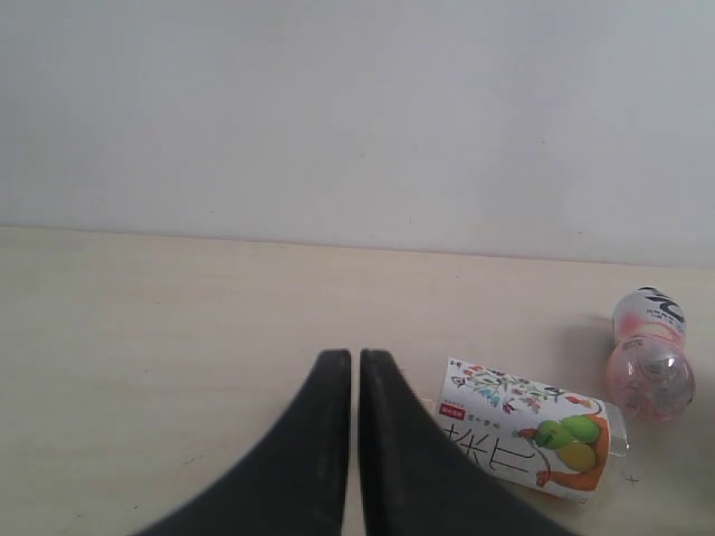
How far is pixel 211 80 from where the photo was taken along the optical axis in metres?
0.593

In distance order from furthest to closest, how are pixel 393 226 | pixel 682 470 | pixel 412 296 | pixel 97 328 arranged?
pixel 393 226
pixel 412 296
pixel 97 328
pixel 682 470

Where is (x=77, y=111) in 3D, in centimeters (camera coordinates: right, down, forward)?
(-29.7, -14.2, 59.5)

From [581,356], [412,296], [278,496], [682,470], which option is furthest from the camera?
[412,296]

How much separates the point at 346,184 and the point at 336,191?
0.015 m

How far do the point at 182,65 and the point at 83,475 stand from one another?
0.406m

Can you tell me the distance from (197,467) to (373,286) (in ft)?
1.006

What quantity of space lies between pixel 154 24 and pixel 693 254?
74.5 cm

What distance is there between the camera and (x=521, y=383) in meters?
0.395

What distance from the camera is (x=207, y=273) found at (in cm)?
60.7

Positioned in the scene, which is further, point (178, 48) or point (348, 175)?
point (348, 175)

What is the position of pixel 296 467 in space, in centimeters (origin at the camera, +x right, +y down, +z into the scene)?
(-0.8, 3.0, 7.3)

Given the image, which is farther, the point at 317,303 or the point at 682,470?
the point at 317,303

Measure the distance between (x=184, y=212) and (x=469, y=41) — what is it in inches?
15.04

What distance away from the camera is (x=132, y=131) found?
611 mm

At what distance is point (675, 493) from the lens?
404mm

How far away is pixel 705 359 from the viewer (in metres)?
0.580

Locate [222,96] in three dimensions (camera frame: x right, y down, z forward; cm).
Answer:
(-14.4, -16.0, 60.2)

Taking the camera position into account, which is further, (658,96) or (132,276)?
(658,96)

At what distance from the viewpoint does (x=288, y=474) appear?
0.071m

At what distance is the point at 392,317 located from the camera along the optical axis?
1.881 ft

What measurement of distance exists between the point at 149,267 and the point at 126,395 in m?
0.211

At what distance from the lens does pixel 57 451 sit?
36.5 cm
